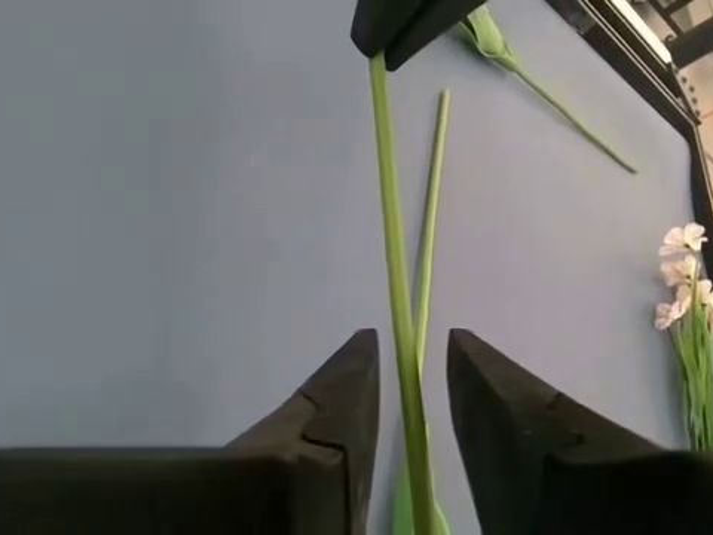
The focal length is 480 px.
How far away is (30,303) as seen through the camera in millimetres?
138

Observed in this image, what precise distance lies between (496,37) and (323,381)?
31.5 centimetres

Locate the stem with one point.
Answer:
(392,223)

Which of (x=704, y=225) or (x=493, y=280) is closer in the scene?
(x=493, y=280)

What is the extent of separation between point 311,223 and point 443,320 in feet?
0.269

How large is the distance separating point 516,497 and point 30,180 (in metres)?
0.158

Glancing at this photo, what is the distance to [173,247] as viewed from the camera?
0.167m

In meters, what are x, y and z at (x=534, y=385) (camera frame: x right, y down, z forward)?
(0.028, 0.019, 0.076)

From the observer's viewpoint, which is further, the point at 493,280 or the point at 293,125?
the point at 493,280

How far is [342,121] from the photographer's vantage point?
235 mm

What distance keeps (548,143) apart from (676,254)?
0.153m

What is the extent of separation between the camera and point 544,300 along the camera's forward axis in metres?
0.292

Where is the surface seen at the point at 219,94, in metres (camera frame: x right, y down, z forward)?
(-0.056, -0.071, 0.197)

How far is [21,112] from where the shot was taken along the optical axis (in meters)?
0.151

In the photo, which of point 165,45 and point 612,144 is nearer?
point 165,45

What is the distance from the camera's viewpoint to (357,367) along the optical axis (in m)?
0.082

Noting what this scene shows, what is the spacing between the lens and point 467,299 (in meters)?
0.251

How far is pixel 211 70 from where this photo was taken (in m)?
0.198
